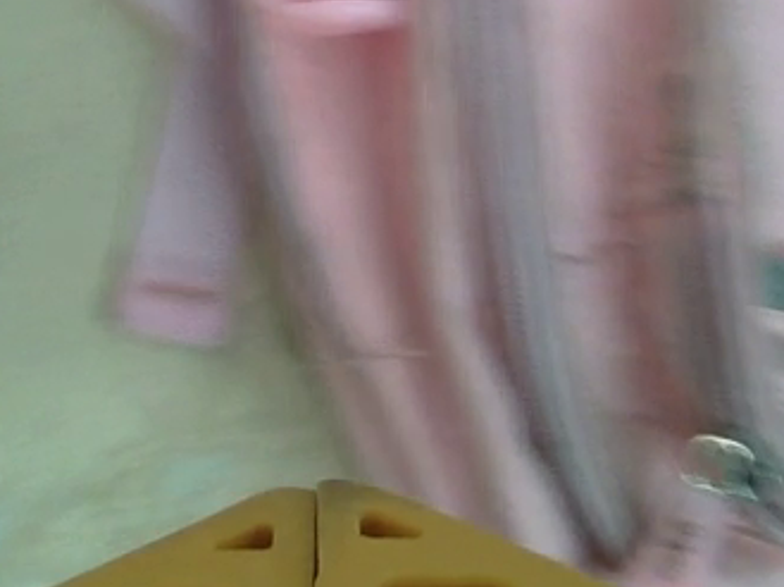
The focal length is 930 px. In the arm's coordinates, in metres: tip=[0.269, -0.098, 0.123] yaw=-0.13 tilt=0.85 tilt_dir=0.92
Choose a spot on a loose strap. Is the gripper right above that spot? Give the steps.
Loose strap: at (177, 170)
Going straight down, the gripper lands at: (43, 475)
Error right in the image ≈ 0.025 m
Error up in the image ≈ 0.066 m
Image right, in the arm's axes = (cos(yaw), sin(yaw)) = (cos(-0.13), sin(-0.13)) = (0.992, -0.130)
Image up, in the arm's axes = (-sin(yaw), cos(yaw)) = (0.130, 0.992)
Move = error right * image right + error up * image up = 0.025 * (0.992, -0.130) + 0.066 * (0.130, 0.992) = (0.033, 0.062) m
New position = tip + move = (0.269, -0.098) + (0.033, 0.062) = (0.302, -0.036) m
Distance to move = sqrt(0.033^2 + 0.062^2) = 0.070 m
Lined up (within 0.02 m)? 0.070 >= 0.02, so no
